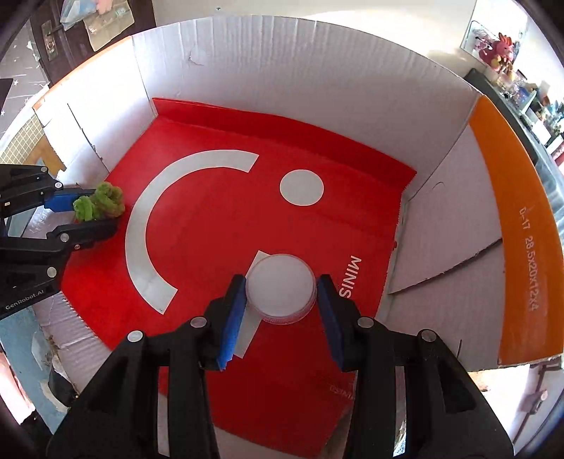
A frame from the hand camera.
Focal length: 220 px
What's the distance to the surface at <165, 250> from the camera position? (in centimetres) No need to be exact. Reply in plain English.
The surface at <165, 250> sits about 14cm away.

Please identify which of the surface at <368, 380> and the surface at <309, 384> is nearest the camera. Reply in plain English.
The closer one is the surface at <368, 380>.

please estimate depth for the surface at <112, 269>
(in centimetres) No need to be exact. Reply in plain English.
Its depth is about 13cm.

